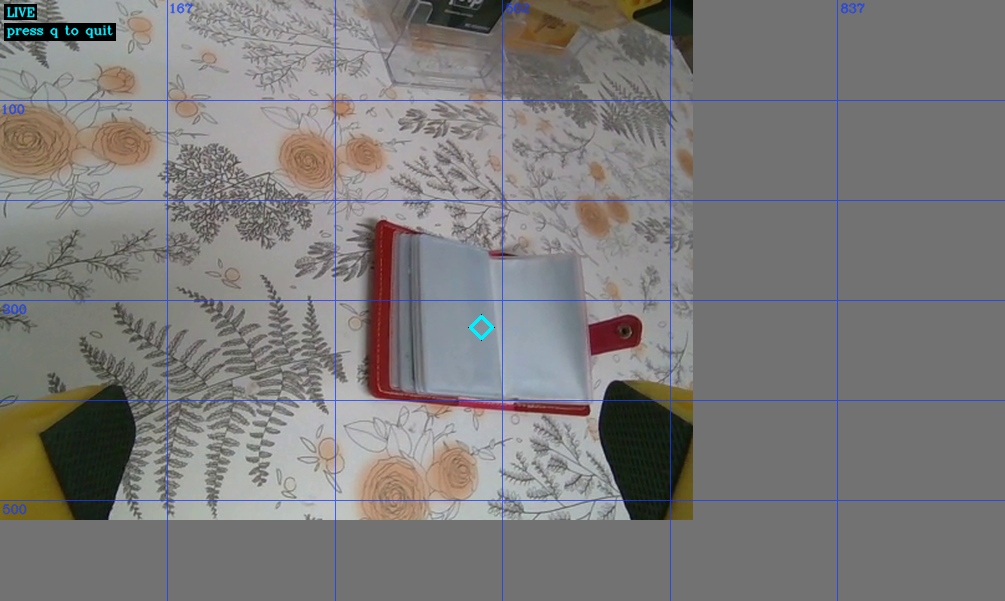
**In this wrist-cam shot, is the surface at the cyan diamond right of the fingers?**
Yes.

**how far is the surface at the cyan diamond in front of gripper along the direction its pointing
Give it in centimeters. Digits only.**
17.0

